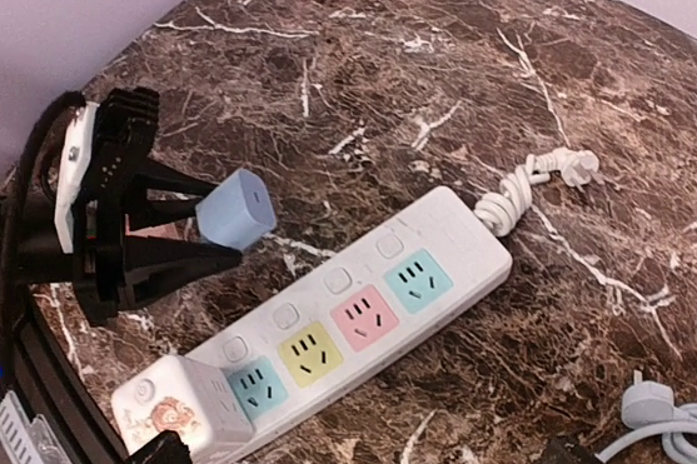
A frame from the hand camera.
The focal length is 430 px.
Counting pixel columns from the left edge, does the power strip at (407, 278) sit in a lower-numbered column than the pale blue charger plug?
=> No
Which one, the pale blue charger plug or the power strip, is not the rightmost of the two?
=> The pale blue charger plug
